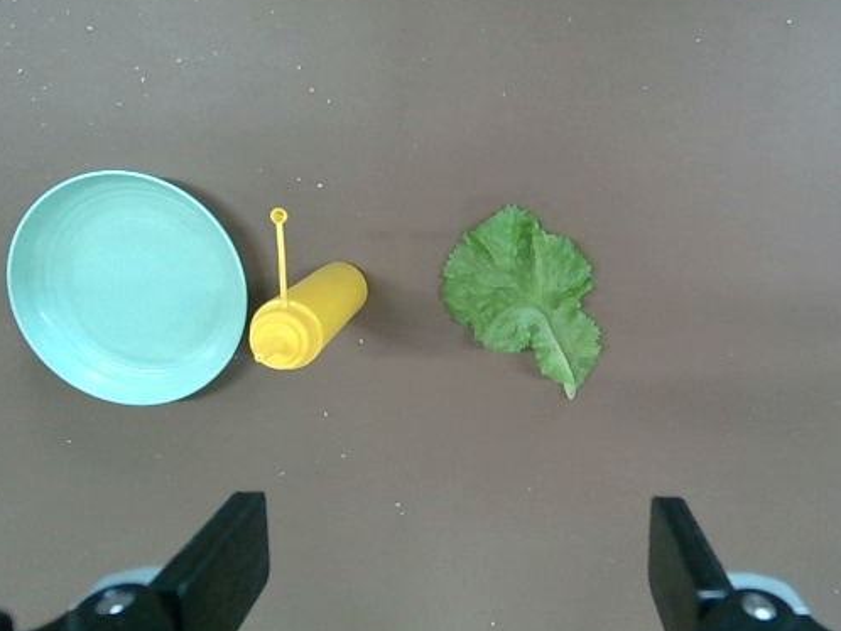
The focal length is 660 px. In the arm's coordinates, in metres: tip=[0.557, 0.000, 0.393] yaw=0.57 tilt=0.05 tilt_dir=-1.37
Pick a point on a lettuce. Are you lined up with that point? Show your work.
Lettuce: at (515, 279)
Where the gripper would land: (498, 271)
Offset right in the image ≈ 0.015 m
Offset up in the image ≈ -0.006 m
Image right, in the arm's axes = (cos(yaw), sin(yaw)) = (cos(0.57), sin(0.57)) = (0.842, 0.540)
Image up, in the arm's axes = (-sin(yaw), cos(yaw)) = (-0.540, 0.842)
Move = offset right × image right + offset up × image up = 0.015 × (0.842, 0.540) + (-0.006) × (-0.540, 0.842) = (0.016, 0.003) m
Target = tip + move = (0.557, 0.000) + (0.016, 0.003) = (0.573, 0.003) m
Distance to move = √(0.016² + 0.003²) = 0.016 m
Lined up (within 0.02 m)? 0.016 < 0.02, so yes
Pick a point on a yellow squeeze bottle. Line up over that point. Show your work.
Yellow squeeze bottle: at (294, 326)
Where the gripper would land: (498, 271)
Offset right in the image ≈ -0.126 m
Offset up in the image ≈ -0.011 m
Image right, in the arm's axes = (cos(yaw), sin(yaw)) = (cos(0.57), sin(0.57)) = (0.842, 0.540)
Image up, in the arm's axes = (-sin(yaw), cos(yaw)) = (-0.540, 0.842)
Move = offset right × image right + offset up × image up = -0.126 × (0.842, 0.540) + (-0.011) × (-0.540, 0.842) = (-0.100, -0.077) m
Target = tip + move = (0.557, 0.000) + (-0.100, -0.077) = (0.457, -0.077) m
Distance to move = √((-0.100)² + (-0.077)²) = 0.126 m
Lined up before the move (within 0.02 m)? 0.126 ≥ 0.02, so no
